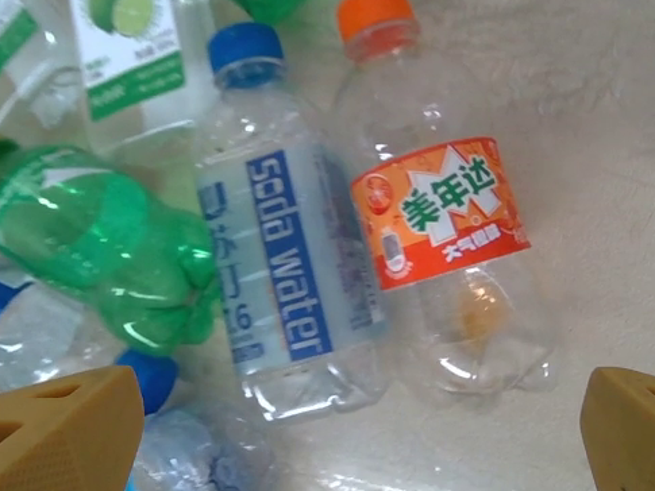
Is the claw left of the blue cap near column 154, row 371? Yes or no? no
Please indicate whether the orange label is to the right or left of the gripper jaws in the image. right
Looking at this photo, which direction (right or left) should the gripper shift to line up with the green bottle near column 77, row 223? left
For reaching the green bottle, does the blue cap near column 154, row 371 go up or down in the picture? up
